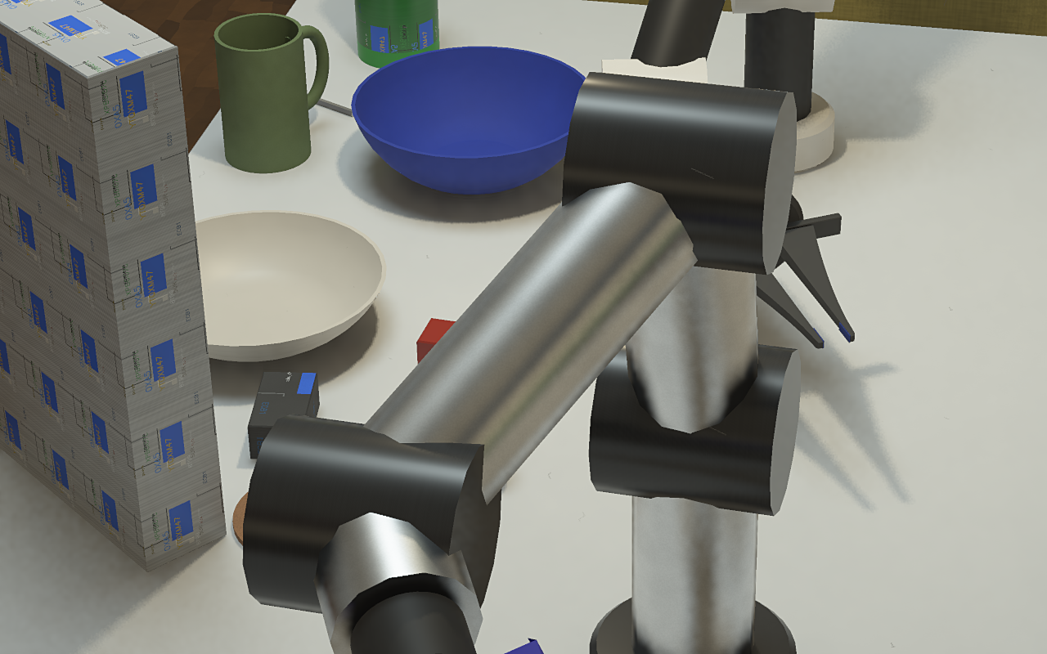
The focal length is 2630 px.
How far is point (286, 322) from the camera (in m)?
1.798
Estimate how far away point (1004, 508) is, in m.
1.606
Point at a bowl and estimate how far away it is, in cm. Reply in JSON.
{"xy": [282, 282], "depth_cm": 184.1}
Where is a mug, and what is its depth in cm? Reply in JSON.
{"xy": [267, 90], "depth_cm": 195.0}
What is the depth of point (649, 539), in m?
1.382
